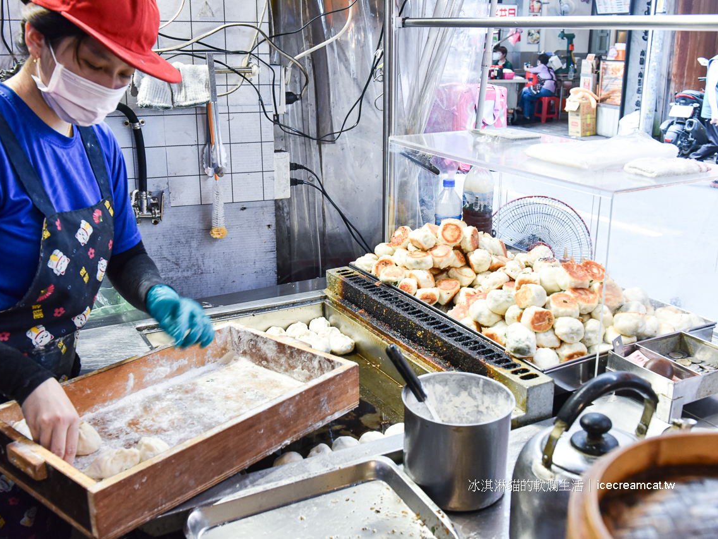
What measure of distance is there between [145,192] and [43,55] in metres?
1.58

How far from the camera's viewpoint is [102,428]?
4.64 ft

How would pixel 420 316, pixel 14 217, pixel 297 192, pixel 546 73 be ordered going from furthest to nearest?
pixel 546 73 → pixel 297 192 → pixel 420 316 → pixel 14 217

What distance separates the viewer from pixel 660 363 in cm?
162

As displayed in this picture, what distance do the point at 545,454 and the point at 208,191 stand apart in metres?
2.42

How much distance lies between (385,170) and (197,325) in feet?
4.53

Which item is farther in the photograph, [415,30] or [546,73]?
[546,73]

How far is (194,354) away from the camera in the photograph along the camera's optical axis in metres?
1.68

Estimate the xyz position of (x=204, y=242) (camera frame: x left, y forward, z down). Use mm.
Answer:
(813, 3198, -142)

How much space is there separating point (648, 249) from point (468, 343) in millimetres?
564

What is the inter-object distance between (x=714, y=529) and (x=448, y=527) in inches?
24.2

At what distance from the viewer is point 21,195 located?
1.26m

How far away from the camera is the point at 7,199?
4.07 ft

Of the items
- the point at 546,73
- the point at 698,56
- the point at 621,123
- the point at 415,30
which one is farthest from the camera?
the point at 546,73

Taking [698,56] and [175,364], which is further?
[698,56]

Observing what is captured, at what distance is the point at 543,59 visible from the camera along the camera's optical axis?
14.0 metres

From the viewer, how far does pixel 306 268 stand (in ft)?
12.5

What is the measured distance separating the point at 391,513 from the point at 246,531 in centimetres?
29

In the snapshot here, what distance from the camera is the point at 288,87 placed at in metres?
3.44

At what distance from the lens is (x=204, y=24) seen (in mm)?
2825

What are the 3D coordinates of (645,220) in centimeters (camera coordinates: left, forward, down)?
(-77, 168, -13)

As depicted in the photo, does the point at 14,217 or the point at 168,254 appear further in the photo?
the point at 168,254

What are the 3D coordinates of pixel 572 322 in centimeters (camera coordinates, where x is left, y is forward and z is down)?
(-62, 178, 15)
